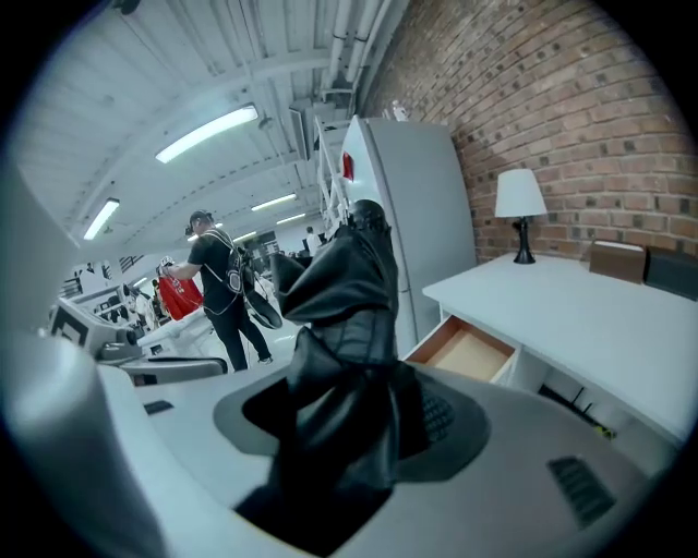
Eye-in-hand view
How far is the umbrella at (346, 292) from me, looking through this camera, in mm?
It's 86 millimeters away.
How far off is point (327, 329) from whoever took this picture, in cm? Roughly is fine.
Depth: 8 centimeters.
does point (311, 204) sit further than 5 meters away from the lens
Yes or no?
No
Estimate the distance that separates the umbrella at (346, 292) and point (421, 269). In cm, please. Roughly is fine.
~75 centimeters
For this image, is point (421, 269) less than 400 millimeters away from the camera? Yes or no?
No
